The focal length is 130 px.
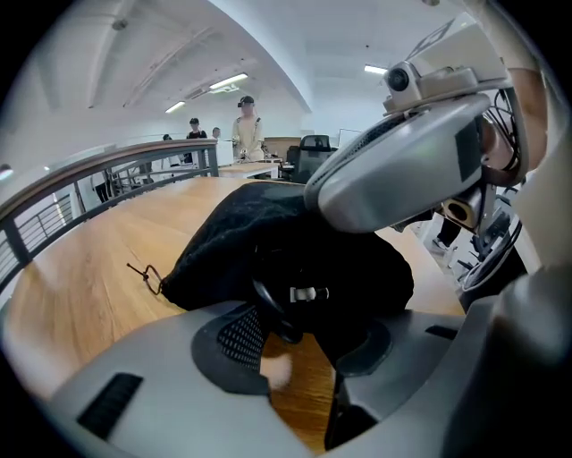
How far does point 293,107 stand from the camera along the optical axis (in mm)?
3221

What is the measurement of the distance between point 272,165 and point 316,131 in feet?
9.20

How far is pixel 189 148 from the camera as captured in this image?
687 millimetres

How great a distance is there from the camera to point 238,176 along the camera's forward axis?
1.07m

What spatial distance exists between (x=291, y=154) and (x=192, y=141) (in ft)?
12.16

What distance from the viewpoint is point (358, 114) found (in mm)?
2701

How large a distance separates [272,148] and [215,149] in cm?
374.7

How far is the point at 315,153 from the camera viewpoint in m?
1.32

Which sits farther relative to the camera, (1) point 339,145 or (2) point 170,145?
(1) point 339,145

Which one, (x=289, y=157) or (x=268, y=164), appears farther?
(x=289, y=157)

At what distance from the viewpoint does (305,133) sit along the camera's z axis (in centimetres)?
342.4

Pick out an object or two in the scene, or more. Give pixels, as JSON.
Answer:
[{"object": "wooden table", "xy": [80, 287]}, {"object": "cloth bag", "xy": [233, 237]}]

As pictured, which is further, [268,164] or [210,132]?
[210,132]

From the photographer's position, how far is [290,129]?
3.58 metres

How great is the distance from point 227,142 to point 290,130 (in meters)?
3.23

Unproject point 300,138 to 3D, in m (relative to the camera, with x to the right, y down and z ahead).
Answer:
(0.444, -2.730, 3.645)

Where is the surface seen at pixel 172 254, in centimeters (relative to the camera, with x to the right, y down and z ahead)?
(-16.0, 3.7, 15.6)

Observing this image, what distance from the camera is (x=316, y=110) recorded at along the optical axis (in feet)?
9.83
